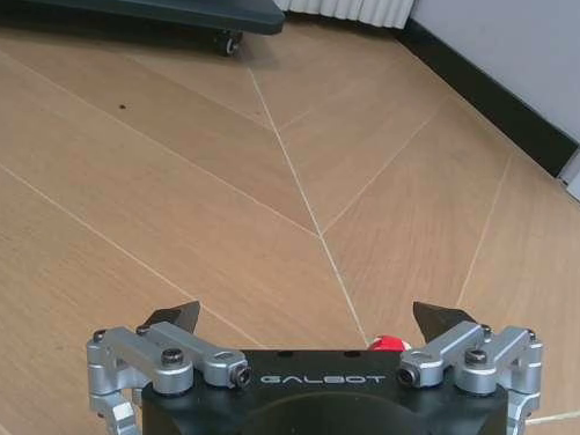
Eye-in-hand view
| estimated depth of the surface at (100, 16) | 73.2 cm |
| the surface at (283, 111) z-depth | 63.6 cm |
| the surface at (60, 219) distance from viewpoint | 37.7 cm |
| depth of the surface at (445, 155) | 65.9 cm |
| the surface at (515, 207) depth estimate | 59.0 cm |
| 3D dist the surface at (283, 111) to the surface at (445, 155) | 24.4 cm |
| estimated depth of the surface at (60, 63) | 58.4 cm |
